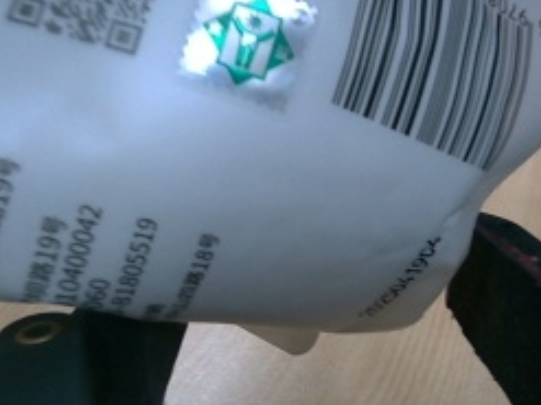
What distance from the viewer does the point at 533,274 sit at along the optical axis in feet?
0.249

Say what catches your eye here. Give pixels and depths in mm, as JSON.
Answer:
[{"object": "white printed plastic pouch", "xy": [143, 152], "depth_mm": 58}]

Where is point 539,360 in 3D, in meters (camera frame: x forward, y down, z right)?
(0.075, 0.025, 0.043)

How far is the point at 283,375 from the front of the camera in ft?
0.520

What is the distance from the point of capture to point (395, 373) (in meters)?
0.160

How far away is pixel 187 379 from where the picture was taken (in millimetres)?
156

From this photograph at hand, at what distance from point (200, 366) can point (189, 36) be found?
128 mm

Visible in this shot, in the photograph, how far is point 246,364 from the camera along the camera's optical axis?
0.161 m

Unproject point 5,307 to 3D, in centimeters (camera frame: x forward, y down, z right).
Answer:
(17.8, 3.9, -9.9)

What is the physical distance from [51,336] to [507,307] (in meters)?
0.073

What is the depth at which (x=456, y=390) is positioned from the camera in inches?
6.12

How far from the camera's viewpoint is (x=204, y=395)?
15.2cm

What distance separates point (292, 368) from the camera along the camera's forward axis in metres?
0.160

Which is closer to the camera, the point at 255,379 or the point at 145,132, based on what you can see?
the point at 145,132

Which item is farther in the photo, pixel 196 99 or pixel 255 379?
pixel 255 379

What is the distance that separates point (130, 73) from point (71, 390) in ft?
0.121

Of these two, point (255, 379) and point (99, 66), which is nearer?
point (99, 66)

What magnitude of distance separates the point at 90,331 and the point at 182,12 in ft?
0.141
